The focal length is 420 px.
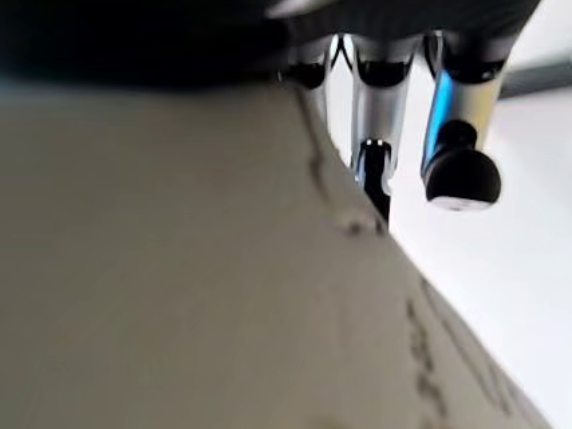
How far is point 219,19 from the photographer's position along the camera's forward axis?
0.066 meters

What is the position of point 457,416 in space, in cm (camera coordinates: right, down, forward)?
(3.1, 3.6, 7.2)

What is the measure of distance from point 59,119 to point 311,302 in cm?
4.8

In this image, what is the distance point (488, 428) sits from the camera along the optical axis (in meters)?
0.077

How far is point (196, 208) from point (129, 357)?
26 mm

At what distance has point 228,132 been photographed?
0.076m

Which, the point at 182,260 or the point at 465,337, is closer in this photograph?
the point at 182,260

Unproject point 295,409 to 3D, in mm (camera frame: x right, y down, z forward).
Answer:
(1, 29, 59)

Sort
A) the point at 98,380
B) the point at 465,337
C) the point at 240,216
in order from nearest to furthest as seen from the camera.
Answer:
the point at 98,380 < the point at 240,216 < the point at 465,337

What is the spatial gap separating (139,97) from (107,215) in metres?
0.023

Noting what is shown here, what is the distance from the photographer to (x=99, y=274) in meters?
0.057

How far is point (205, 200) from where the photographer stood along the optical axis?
2.72 inches

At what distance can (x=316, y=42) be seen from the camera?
7.0 cm

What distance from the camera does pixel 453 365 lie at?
79 mm

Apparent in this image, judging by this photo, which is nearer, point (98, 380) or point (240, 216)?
point (98, 380)

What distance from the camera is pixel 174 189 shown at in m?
0.068

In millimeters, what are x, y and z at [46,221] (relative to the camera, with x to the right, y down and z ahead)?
(-33, 1, 58)

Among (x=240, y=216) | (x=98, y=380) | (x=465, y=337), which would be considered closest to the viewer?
(x=98, y=380)

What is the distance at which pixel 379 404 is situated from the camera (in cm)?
6.6

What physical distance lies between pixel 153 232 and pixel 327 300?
29 millimetres

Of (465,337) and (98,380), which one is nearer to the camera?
(98,380)

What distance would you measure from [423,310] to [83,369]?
0.197 ft

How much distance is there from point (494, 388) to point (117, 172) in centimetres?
8.5
